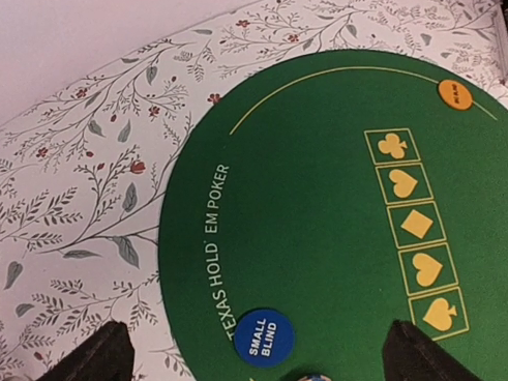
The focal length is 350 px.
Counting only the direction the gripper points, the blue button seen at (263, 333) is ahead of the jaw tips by 0.12 metres.
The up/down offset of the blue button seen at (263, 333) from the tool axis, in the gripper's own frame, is 0.15 metres down.
